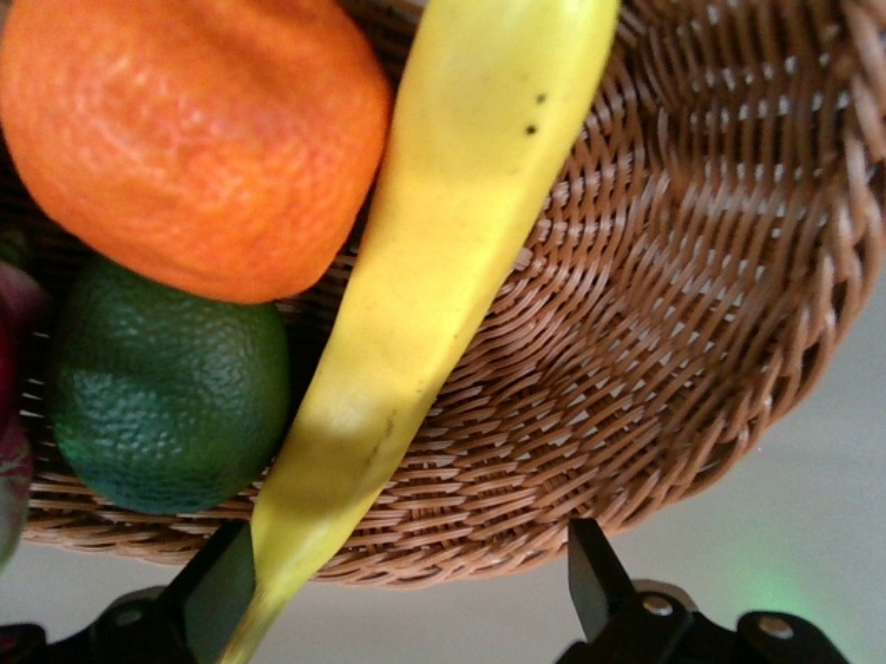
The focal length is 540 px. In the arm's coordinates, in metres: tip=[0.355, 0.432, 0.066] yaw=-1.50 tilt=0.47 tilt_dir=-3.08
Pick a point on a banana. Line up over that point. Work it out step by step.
Banana: at (431, 306)
Where the gripper would land: (416, 434)
Gap right in the picture: about 0.008 m
Gap up in the picture: about 0.072 m
Picture right, in the arm's axes = (cos(yaw), sin(yaw)) = (cos(-1.50), sin(-1.50)) = (0.071, -0.997)
Picture up, in the arm's axes = (-sin(yaw), cos(yaw)) = (0.997, 0.071)
Move = gap right * picture right + gap up * picture up = 0.008 * (0.071, -0.997) + 0.072 * (0.997, 0.071) = (0.072, -0.003) m
Goal = tip + move = (0.355, 0.432) + (0.072, -0.003) = (0.427, 0.429) m
Distance to move = sqrt(0.072^2 + (-0.003)^2) = 0.072 m
Lined up already (within 0.02 m)? 0.072 >= 0.02, so no
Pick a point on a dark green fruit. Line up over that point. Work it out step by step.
Dark green fruit: at (168, 394)
Where the gripper would land: (416, 434)
Gap right in the picture: about -0.057 m
Gap up in the picture: about 0.056 m
Picture right, in the arm's axes = (cos(yaw), sin(yaw)) = (cos(-1.50), sin(-1.50)) = (0.071, -0.997)
Picture up, in the arm's axes = (-sin(yaw), cos(yaw)) = (0.997, 0.071)
Move = gap right * picture right + gap up * picture up = -0.057 * (0.071, -0.997) + 0.056 * (0.997, 0.071) = (0.052, 0.061) m
Goal = tip + move = (0.355, 0.432) + (0.052, 0.061) = (0.407, 0.493) m
Distance to move = sqrt(0.052^2 + 0.061^2) = 0.080 m
Lined up already (within 0.02 m)? 0.080 >= 0.02, so no
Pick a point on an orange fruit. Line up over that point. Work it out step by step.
Orange fruit: at (195, 139)
Where the gripper would land: (416, 434)
Gap right in the picture: about -0.030 m
Gap up in the picture: about 0.118 m
Picture right, in the arm's axes = (cos(yaw), sin(yaw)) = (cos(-1.50), sin(-1.50)) = (0.071, -0.997)
Picture up, in the arm's axes = (-sin(yaw), cos(yaw)) = (0.997, 0.071)
Move = gap right * picture right + gap up * picture up = -0.030 * (0.071, -0.997) + 0.118 * (0.997, 0.071) = (0.116, 0.038) m
Goal = tip + move = (0.355, 0.432) + (0.116, 0.038) = (0.471, 0.470) m
Distance to move = sqrt(0.116^2 + 0.038^2) = 0.122 m
Lined up already (within 0.02 m)? 0.122 >= 0.02, so no
